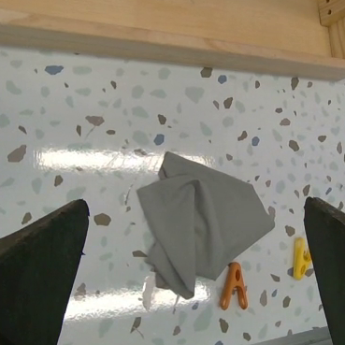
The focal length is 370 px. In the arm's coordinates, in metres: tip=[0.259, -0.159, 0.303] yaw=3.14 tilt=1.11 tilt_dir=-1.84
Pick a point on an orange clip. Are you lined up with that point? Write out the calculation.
Orange clip: at (233, 286)
Where the gripper would land if it went straight down: (84, 213)
Gap right in the picture ≈ 0.183 m
Gap up in the picture ≈ -0.090 m
Picture right, in the arm's axes = (cos(yaw), sin(yaw)) = (cos(3.14), sin(3.14)) = (-1.000, 0.002)
Picture up, in the arm's axes = (-sin(yaw), cos(yaw)) = (-0.002, -1.000)
Move = gap right × picture right + gap up × picture up = 0.183 × (-1.000, 0.002) + (-0.090) × (-0.002, -1.000) = (-0.183, 0.090) m
New position = tip + move = (0.259, -0.159) + (-0.183, 0.090) = (0.076, -0.069) m
Distance to move = √((-0.183)² + 0.090²) = 0.204 m
Lined up (within 0.02 m)? 0.204 ≥ 0.02, so no
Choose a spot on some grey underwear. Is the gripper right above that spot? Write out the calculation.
Grey underwear: at (204, 221)
Where the gripper would land if it went straight down: (84, 213)
Gap right in the picture ≈ 0.138 m
Gap up in the picture ≈ -0.009 m
Picture right, in the arm's axes = (cos(yaw), sin(yaw)) = (cos(3.14), sin(3.14)) = (-1.000, 0.002)
Picture up, in the arm's axes = (-sin(yaw), cos(yaw)) = (-0.002, -1.000)
Move = gap right × picture right + gap up × picture up = 0.138 × (-1.000, 0.002) + (-0.009) × (-0.002, -1.000) = (-0.138, 0.009) m
New position = tip + move = (0.259, -0.159) + (-0.138, 0.009) = (0.121, -0.150) m
Distance to move = √((-0.138)² + 0.009²) = 0.138 m
Lined up (within 0.02 m)? 0.138 ≥ 0.02, so no
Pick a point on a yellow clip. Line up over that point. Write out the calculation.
Yellow clip: at (299, 258)
Where the gripper would land if it went straight down: (84, 213)
Gap right in the picture ≈ 0.294 m
Gap up in the picture ≈ -0.062 m
Picture right, in the arm's axes = (cos(yaw), sin(yaw)) = (cos(3.14), sin(3.14)) = (-1.000, 0.002)
Picture up, in the arm's axes = (-sin(yaw), cos(yaw)) = (-0.002, -1.000)
Move = gap right × picture right + gap up × picture up = 0.294 × (-1.000, 0.002) + (-0.062) × (-0.002, -1.000) = (-0.294, 0.063) m
New position = tip + move = (0.259, -0.159) + (-0.294, 0.063) = (-0.035, -0.096) m
Distance to move = √((-0.294)² + 0.063²) = 0.301 m
Lined up to begin with (within 0.02 m)? 0.301 ≥ 0.02, so no
